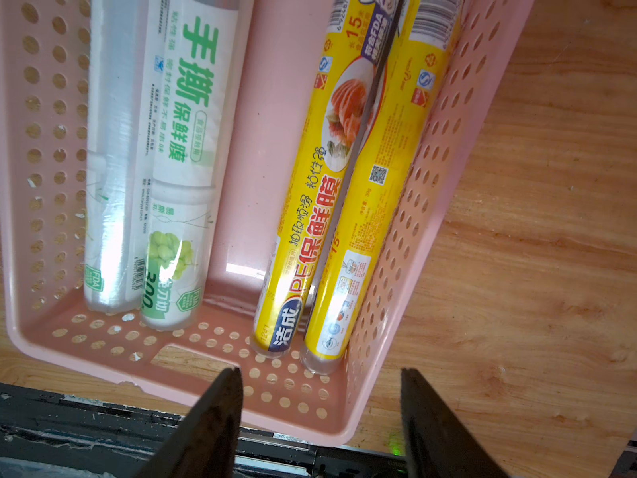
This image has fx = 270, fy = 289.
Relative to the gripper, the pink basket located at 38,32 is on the left.
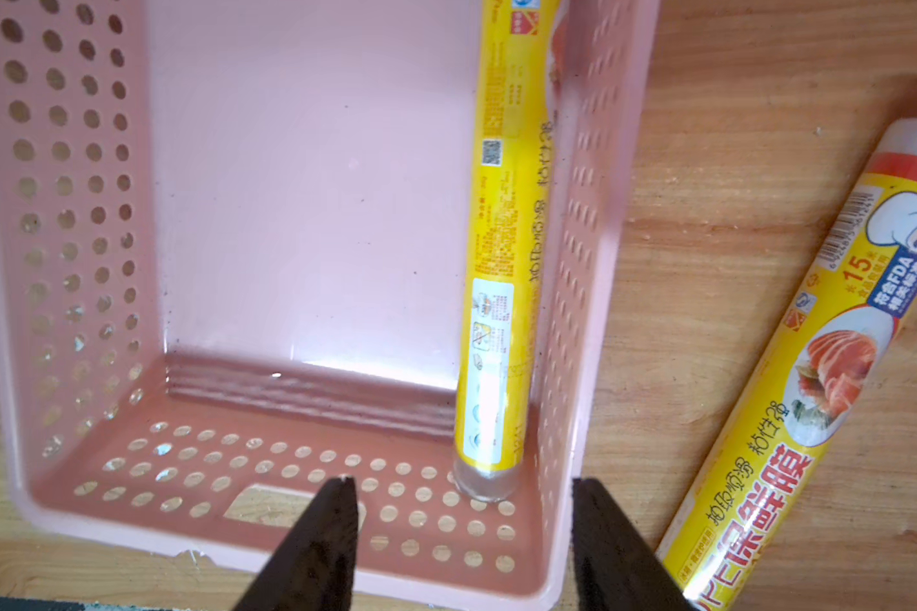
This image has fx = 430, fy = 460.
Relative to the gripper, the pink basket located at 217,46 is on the left.
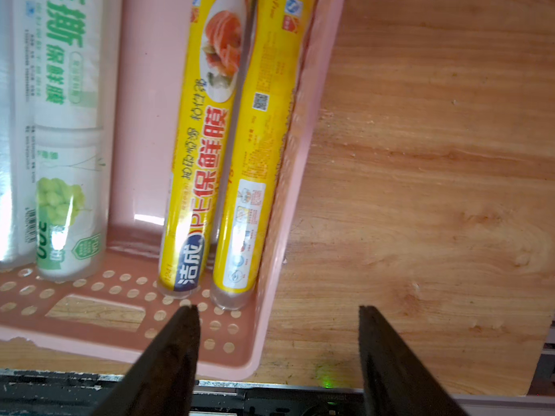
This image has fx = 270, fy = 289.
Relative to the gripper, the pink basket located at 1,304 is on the left.
